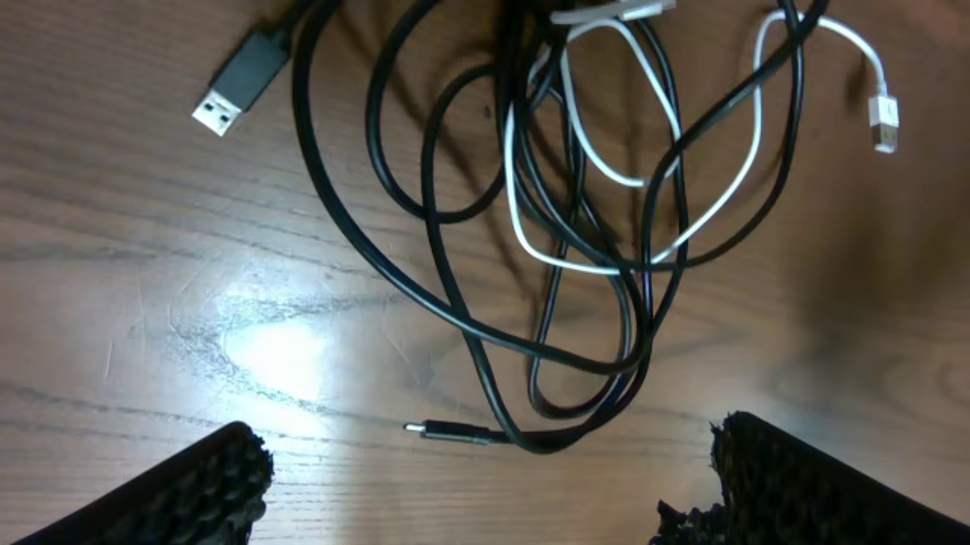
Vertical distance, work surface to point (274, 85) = 0 millimeters
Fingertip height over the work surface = 135 millimeters
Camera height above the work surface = 208 millimeters
